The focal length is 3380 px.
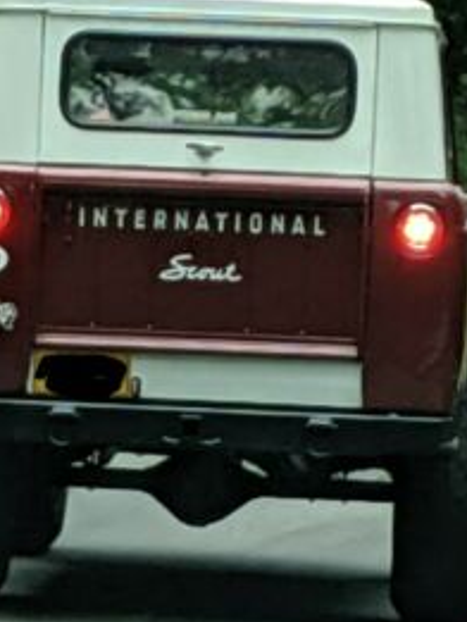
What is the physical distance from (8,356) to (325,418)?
3.92 ft

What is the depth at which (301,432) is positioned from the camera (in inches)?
492

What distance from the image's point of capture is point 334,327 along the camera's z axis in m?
12.5

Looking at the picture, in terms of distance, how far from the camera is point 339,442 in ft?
40.9

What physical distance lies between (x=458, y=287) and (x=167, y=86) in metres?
1.38

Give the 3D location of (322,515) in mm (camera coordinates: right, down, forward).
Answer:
(451, 1035, 17124)

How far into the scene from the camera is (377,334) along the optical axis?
1247cm

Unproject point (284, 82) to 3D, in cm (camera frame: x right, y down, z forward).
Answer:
(19, -87, 1285)

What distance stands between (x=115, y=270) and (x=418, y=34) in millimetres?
1493

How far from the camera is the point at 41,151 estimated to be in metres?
12.7

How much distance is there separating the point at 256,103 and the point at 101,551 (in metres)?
3.20

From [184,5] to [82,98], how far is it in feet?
1.72

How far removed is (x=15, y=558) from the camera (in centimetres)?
1495

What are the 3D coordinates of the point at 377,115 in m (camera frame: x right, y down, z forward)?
(0.54, -0.73, 12.70)

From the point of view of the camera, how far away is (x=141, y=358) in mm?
12590

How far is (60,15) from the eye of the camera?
1297 centimetres

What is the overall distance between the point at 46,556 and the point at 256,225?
3.06 metres

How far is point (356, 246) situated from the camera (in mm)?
12454
